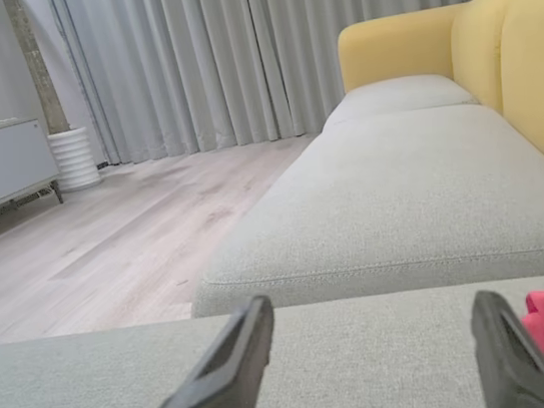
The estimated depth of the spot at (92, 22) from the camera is 3.92 metres.
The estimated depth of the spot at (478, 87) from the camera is 1.71 metres.
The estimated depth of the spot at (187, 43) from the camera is 3.81 metres.
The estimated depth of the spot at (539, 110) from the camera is 1.00 metres.
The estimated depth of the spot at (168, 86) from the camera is 3.93 metres.
